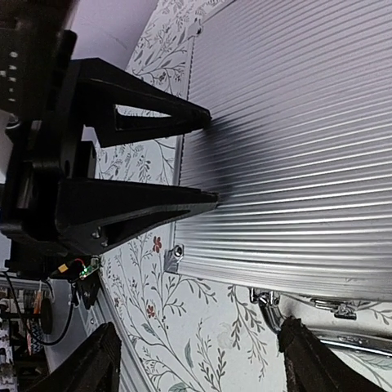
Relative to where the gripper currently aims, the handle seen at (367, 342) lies 94 mm right and 39 mm down.
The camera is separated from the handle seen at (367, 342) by 120 mm.
